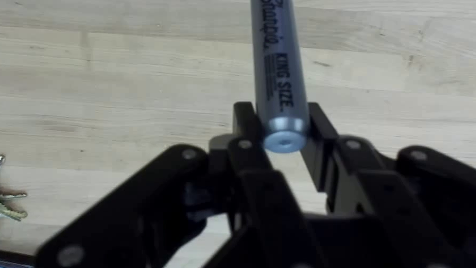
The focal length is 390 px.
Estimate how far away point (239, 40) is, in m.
0.410
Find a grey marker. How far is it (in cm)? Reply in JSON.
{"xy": [279, 79], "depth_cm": 15.6}
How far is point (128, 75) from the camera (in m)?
0.424
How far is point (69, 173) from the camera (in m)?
0.469
